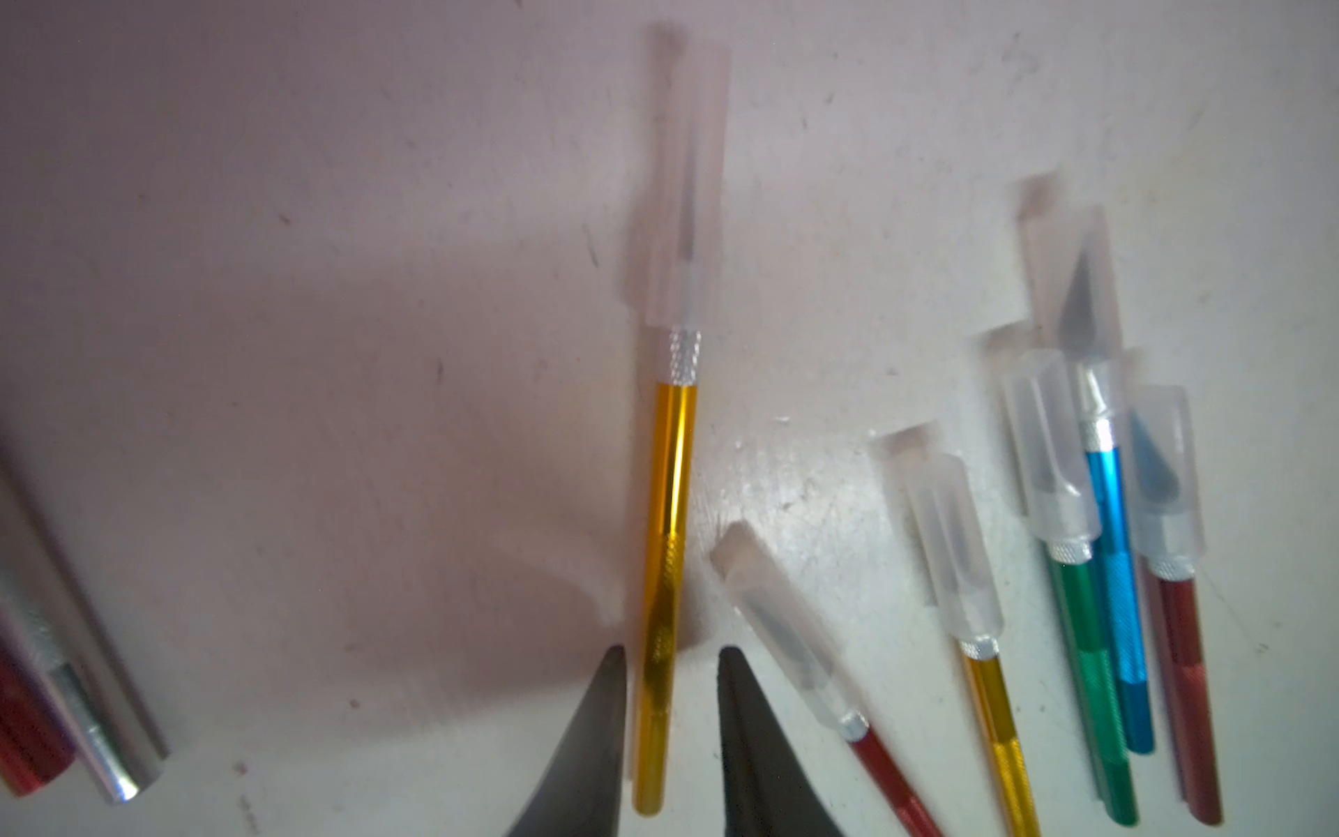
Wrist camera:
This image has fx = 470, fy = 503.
how long is the translucent protective cap at pixel [1053, 460] actually, not in the image
A rough figure will do. -> 4 centimeters
Give the depth of the translucent protective cap at pixel [1053, 460] relative to the camera. A rough figure will do. -> 10 centimeters
Looking at this photo, what's the depth of the whitish protective cap at pixel [1164, 486]? A rough figure will do. -> 11 centimeters
